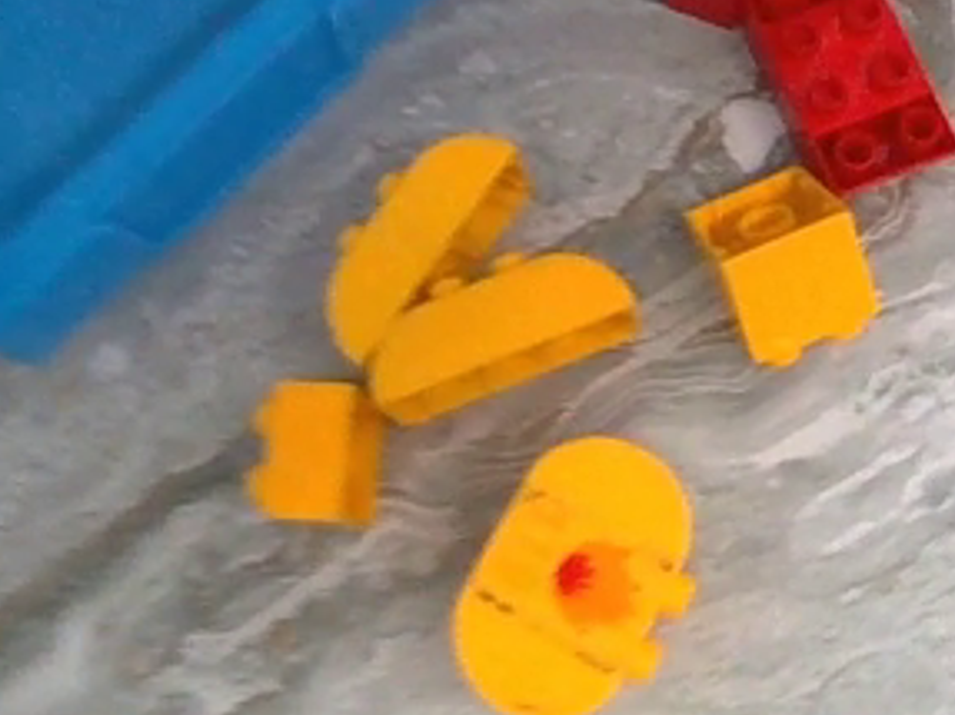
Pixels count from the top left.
From this camera angle, which side of the small block at x=321, y=450 should you avoid searching to find the loose orange legos: left or right?
left

If you subtract the horizontal image position of the cube at x=786, y=264 from that of the loose orange legos, measured from the left edge, is the result positive?
no

Which way should I push the cube at x=786, y=264 to get it closer to the small block at x=321, y=450: right or left, from the camera's view?
left

